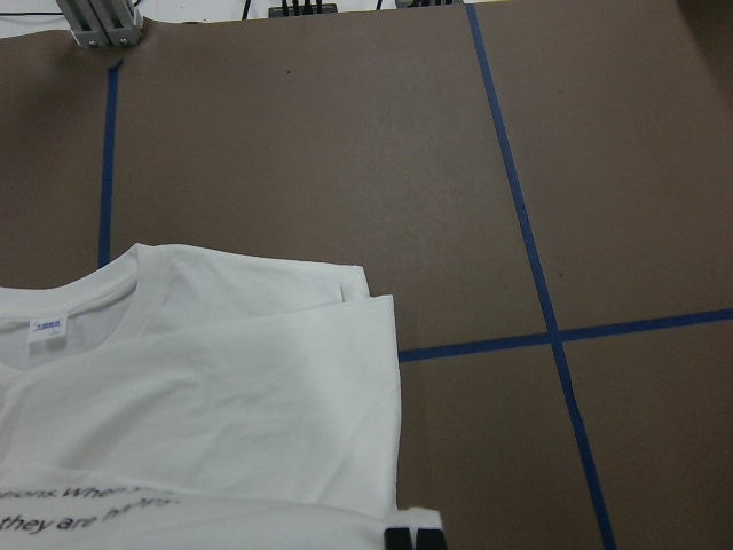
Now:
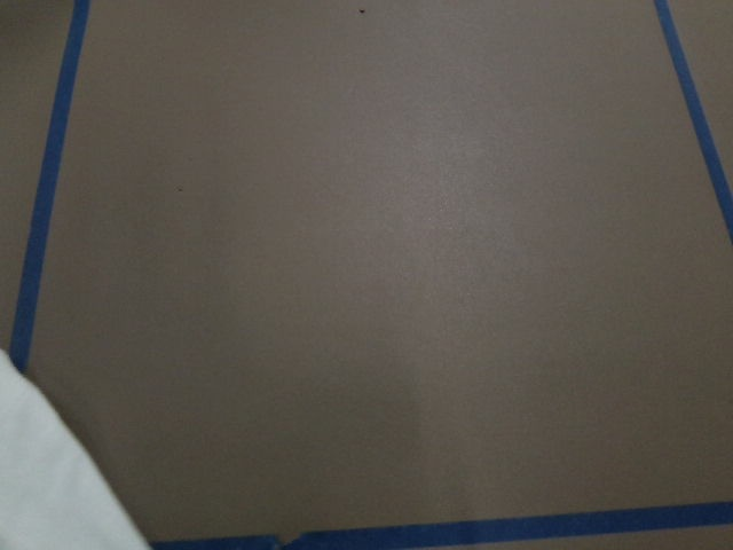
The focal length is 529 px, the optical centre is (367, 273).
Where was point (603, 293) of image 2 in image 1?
[433, 233]
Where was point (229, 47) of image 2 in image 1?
[206, 103]
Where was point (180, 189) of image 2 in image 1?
[184, 192]
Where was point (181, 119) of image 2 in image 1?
[181, 150]
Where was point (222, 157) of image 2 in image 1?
[207, 171]
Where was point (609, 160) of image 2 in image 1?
[441, 155]
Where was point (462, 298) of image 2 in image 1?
[351, 241]
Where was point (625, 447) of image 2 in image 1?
[443, 314]
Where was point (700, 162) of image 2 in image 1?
[497, 151]
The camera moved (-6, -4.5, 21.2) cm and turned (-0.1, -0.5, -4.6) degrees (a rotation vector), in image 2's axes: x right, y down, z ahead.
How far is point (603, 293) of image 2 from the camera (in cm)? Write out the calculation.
Same point in image 1: (433, 233)
Lens distortion: small
Without the rotation = (433, 233) rotated by (0.1, 0.5, 4.6) degrees = (441, 238)
Disparity in x = 441 - 603 = -162 px
Pixels from centre = 441 - 367 = 74 px
Depth = (focal length × move right - pixels from centre × move ahead) / disparity = (529 × (-6) - 74 × 21.2) / (-162) = (-3174 - 1568.8) / (-162) = -4742.8 / (-162) = 29.3 cm
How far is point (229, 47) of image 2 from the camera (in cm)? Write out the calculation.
Same point in image 1: (206, 103)
Lens distortion: small
Without the rotation = (206, 103) rotated by (0.1, 0.5, 4.6) degrees = (225, 90)
Disparity in y = 90 - 47 = 43 px
Pixels from centre = 90 - 273 = -183 px
Depth = (focal length × move down - pixels from centre × move ahead) / disparity = (529 × (-4.5) - (-183) × 21.2) / 43 = (-2380.5 - (-3879.6)) / 43 = 1499.1 / 43 = 34.9 cm
